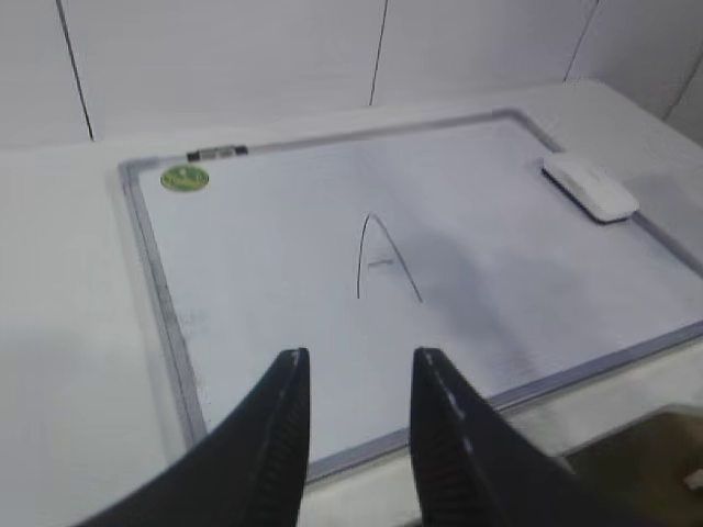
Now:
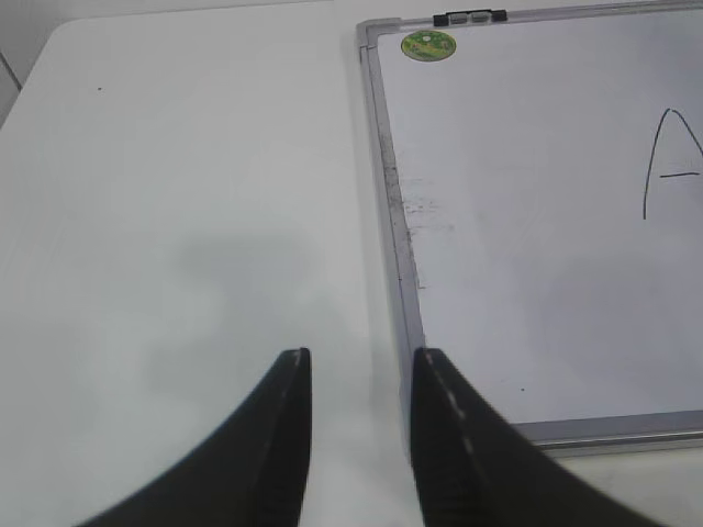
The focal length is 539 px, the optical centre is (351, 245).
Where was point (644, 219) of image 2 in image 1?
[358, 298]
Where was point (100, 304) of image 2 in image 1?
out of view
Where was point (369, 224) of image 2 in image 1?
[149, 340]
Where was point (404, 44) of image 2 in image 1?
[164, 179]
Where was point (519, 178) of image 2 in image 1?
[268, 281]
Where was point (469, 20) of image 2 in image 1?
[217, 155]
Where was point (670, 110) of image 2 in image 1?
[371, 214]
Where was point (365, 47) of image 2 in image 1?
[127, 184]
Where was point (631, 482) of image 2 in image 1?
[364, 495]
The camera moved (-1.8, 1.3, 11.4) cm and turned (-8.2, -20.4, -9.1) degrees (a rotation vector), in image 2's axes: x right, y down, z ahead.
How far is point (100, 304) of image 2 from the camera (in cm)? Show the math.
Same point in image 1: out of view, so can't triangulate
Depth ≈ 37.4 cm
